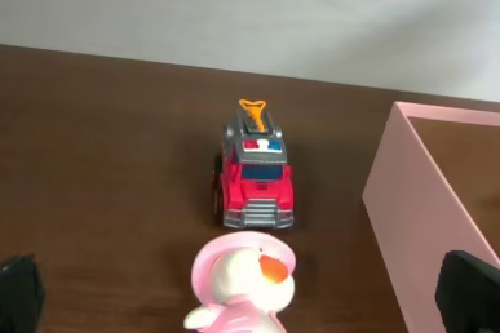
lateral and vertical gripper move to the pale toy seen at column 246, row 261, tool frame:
0.3 cm right, then 11.0 cm down
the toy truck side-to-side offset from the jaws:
0.7 cm right
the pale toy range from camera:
25.1 cm
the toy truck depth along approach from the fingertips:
19.7 cm
